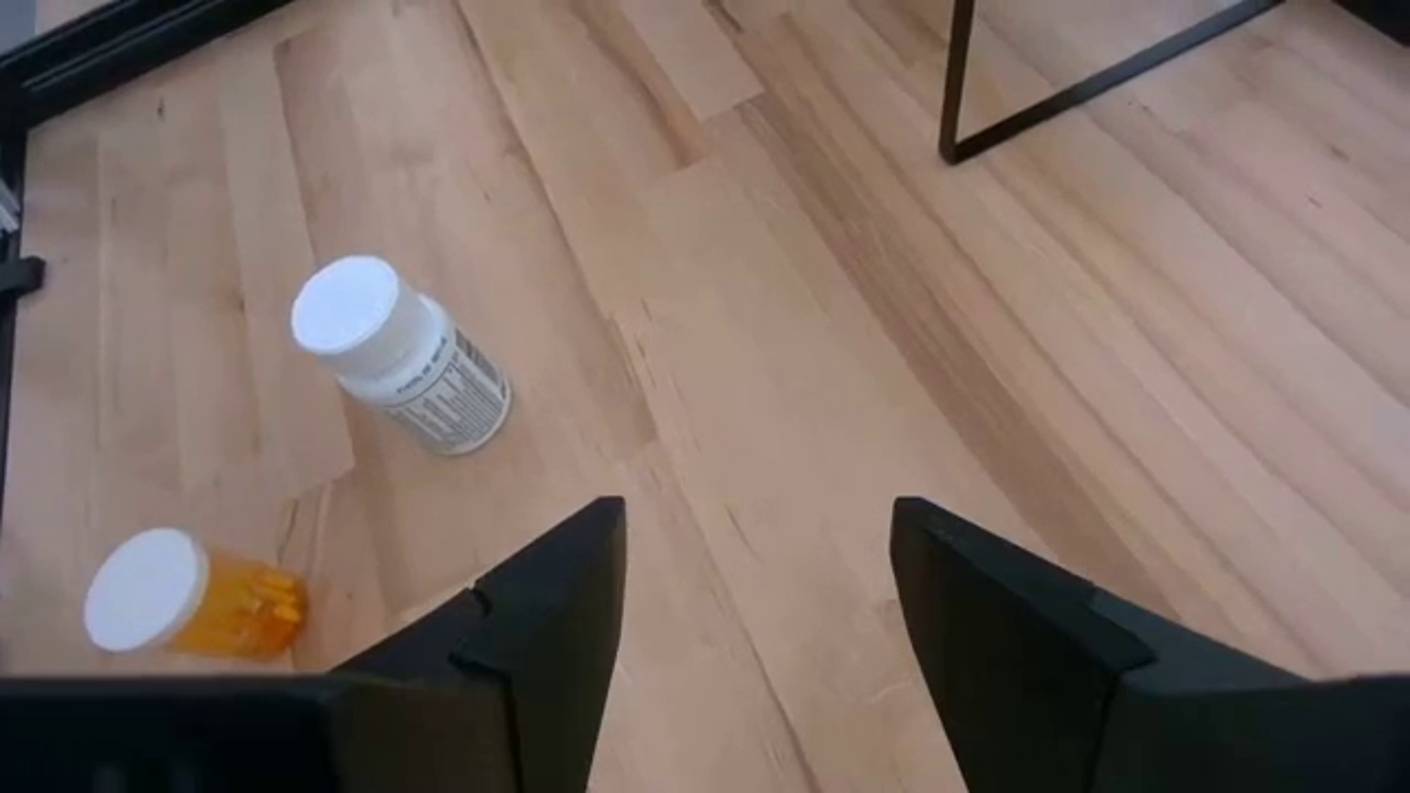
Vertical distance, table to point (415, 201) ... 0.0 centimetres.
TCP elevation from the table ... 18.0 centimetres.
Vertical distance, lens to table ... 28.7 centimetres.
